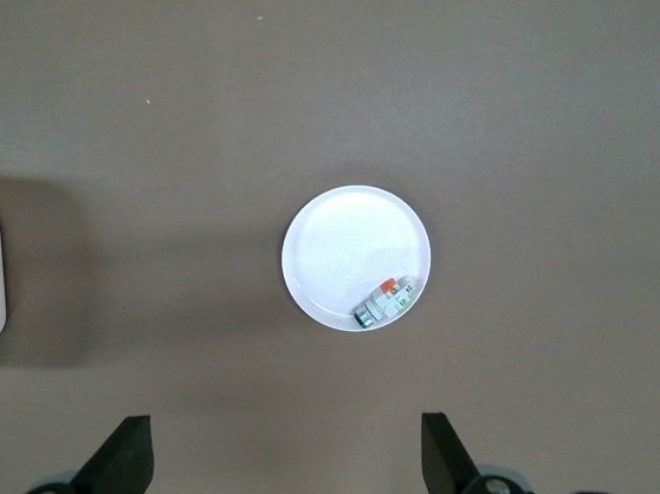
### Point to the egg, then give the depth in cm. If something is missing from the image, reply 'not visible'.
not visible

### Point to a white plate, then give the depth in cm. If something is missing from the image, reply 'not visible'.
(344, 254), 58.0 cm

### What distance is the spot at pixel (280, 427) from the camera at?
Approx. 62.1 cm.

### Does the gap between the lens and the spot at pixel (649, 184) exceed 26 cm? Reply YES or NO.
YES.

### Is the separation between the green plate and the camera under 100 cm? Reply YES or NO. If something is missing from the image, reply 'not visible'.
not visible

